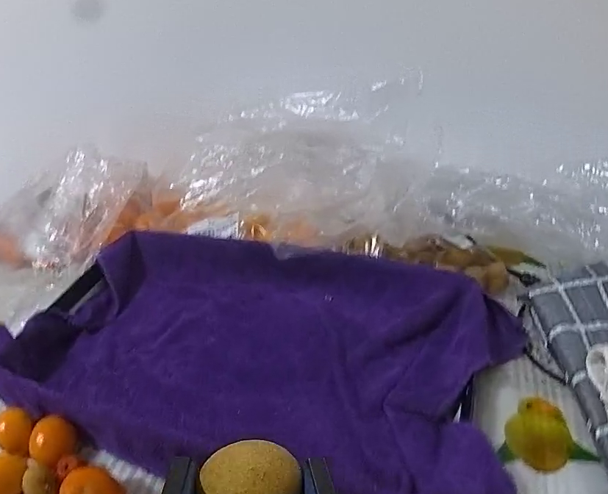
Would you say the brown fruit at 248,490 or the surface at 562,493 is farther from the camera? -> surface at 562,493
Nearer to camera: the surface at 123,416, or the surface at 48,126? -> surface at 123,416
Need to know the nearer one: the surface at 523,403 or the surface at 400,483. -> surface at 400,483
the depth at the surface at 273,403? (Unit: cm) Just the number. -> 27.9
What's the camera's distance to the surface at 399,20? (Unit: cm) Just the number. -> 38.9
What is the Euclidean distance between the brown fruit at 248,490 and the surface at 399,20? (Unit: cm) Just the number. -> 41.7
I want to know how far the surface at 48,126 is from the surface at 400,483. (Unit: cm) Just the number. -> 57.4
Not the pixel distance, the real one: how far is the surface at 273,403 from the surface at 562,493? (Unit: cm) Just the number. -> 19.7
